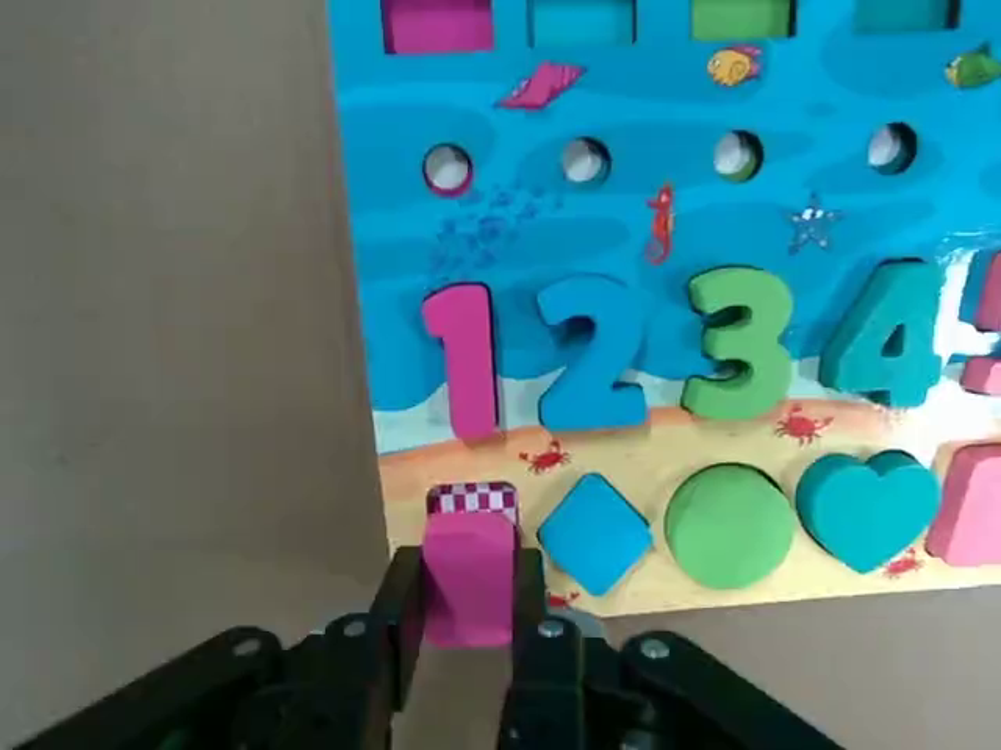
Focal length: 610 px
Measured across, the green circle near (728, 519) comes to 3.5 centimeters.
The blue square near (596, 535) is roughly 2.7 centimeters across.
As the crow flies, the pink block near (471, 547) to the green circle near (728, 519) is 7.2 centimeters.
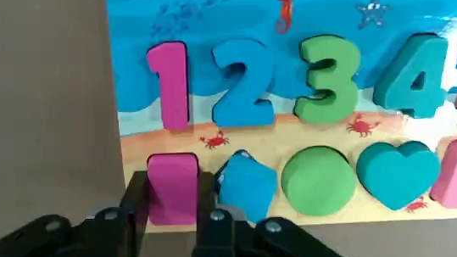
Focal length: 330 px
The teal heart is roughly 3.4 centimeters across.
As the crow flies, the pink block near (174, 171) to the board near (285, 13) is 8.1 centimeters.
